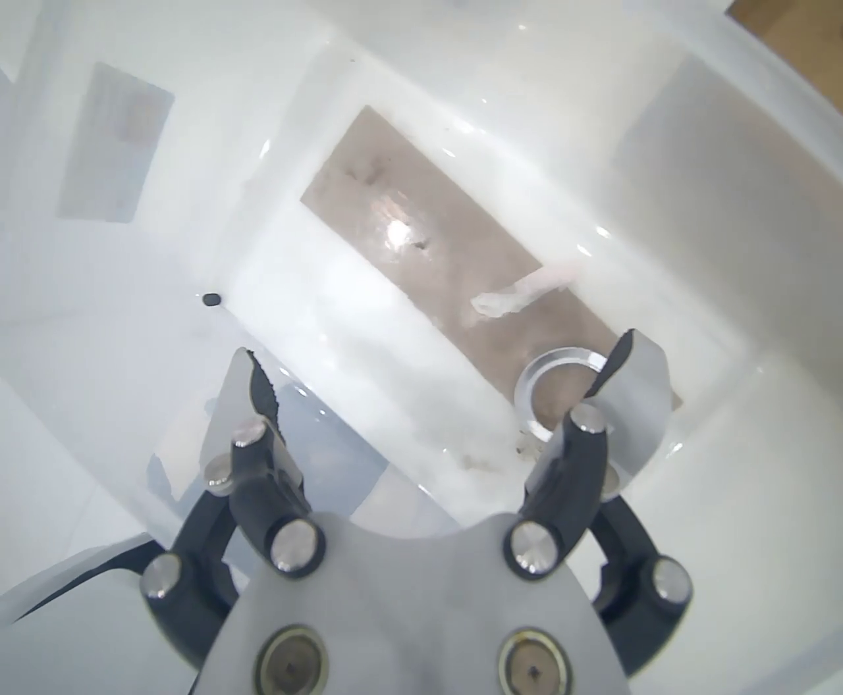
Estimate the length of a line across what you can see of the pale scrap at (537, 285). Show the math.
Real size ≈ 5.1 cm
Edge pixels: (477, 312), (577, 268)
Apparent size = sqrt((577 - 477)^2 + (312 - 268)^2) = 109 px
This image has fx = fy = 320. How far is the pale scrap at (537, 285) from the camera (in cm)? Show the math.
Depth = focal length * real size / apparent size = 320 * 5.1 / 109 = 15.0 cm
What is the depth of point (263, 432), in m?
0.082
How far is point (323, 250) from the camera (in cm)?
17.0
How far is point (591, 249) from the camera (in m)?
0.145
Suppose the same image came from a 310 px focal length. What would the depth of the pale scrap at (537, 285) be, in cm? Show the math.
Depth = focal length * real size / apparent size = 310 * 5.1 / 109 = 14.5 cm
